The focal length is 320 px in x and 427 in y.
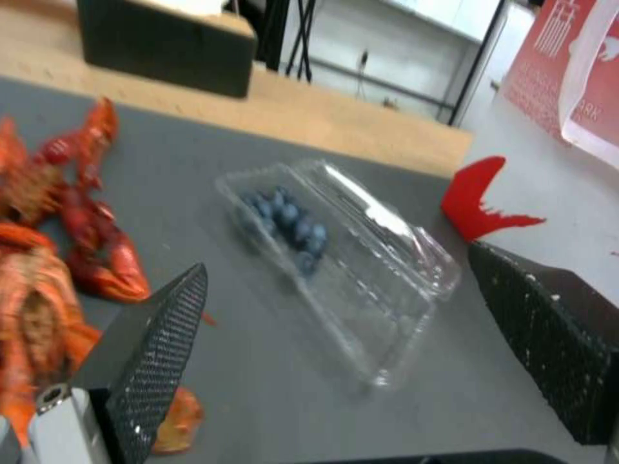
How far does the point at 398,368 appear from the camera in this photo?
0.840ft

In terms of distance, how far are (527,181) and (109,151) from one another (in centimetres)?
44.6

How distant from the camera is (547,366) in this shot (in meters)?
0.08

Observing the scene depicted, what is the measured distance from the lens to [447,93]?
3030 mm

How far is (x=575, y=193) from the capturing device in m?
0.30

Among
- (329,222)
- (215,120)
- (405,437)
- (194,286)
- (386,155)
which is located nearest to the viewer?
(194,286)

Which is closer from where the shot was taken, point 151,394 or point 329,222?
point 151,394

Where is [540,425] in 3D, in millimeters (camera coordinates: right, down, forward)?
(193, 119, 259)

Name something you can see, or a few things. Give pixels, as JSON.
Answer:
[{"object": "takeout bag", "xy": [567, 71]}]

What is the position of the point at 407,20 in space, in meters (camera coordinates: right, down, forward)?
(0.819, -1.346, 2.597)

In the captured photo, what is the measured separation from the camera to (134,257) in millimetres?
223

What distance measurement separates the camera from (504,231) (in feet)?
1.20

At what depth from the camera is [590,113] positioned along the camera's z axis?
283 mm

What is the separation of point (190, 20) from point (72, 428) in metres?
0.45

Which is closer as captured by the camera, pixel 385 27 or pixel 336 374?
pixel 336 374

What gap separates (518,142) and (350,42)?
2.52 metres

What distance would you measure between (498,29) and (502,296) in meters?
3.10

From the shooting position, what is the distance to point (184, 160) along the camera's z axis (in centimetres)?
35.1
